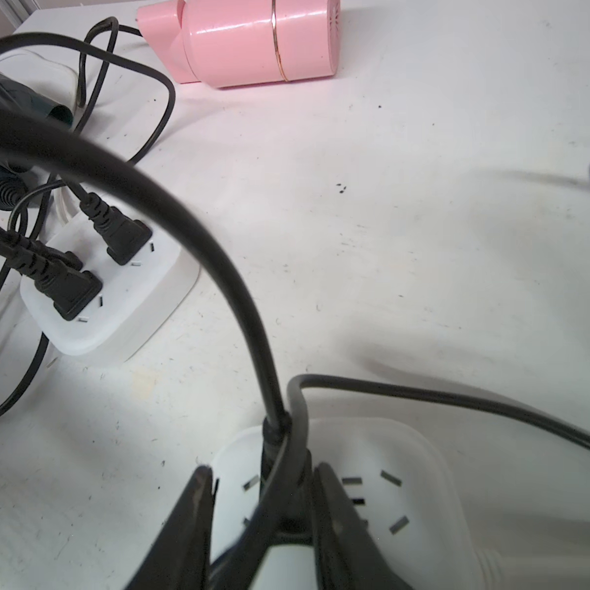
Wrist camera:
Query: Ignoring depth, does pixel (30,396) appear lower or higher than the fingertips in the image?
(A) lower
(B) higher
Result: B
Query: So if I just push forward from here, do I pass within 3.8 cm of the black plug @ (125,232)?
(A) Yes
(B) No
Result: B
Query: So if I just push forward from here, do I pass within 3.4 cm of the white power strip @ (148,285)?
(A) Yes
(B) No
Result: B
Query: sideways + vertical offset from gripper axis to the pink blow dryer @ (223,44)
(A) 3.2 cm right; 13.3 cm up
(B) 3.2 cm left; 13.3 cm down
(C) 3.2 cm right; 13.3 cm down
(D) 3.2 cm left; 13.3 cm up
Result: D
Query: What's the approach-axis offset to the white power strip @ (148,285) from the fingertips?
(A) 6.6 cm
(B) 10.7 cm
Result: B
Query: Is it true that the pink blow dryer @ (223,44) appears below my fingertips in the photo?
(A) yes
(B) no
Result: B
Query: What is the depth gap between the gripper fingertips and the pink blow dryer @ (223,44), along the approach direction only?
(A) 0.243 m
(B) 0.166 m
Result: A
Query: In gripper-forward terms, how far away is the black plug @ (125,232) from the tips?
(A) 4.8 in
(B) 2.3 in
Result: A
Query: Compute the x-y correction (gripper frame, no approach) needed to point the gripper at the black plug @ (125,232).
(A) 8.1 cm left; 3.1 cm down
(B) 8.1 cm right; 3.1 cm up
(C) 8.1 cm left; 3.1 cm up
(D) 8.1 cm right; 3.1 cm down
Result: C
